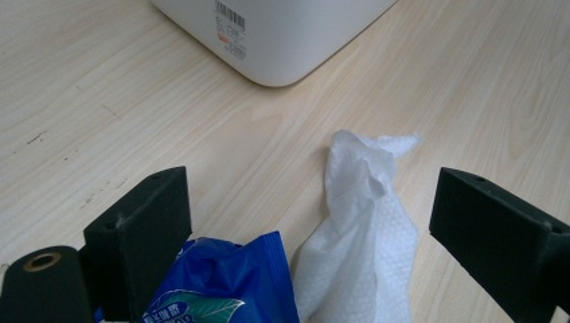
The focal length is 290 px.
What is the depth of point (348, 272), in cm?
16.0
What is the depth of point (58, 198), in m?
0.173
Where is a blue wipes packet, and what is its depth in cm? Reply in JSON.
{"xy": [226, 285], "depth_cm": 11.4}
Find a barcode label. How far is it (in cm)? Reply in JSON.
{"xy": [239, 22], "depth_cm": 17.9}
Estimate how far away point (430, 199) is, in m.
0.207
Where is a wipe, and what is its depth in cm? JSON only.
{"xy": [352, 272], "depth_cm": 15.9}
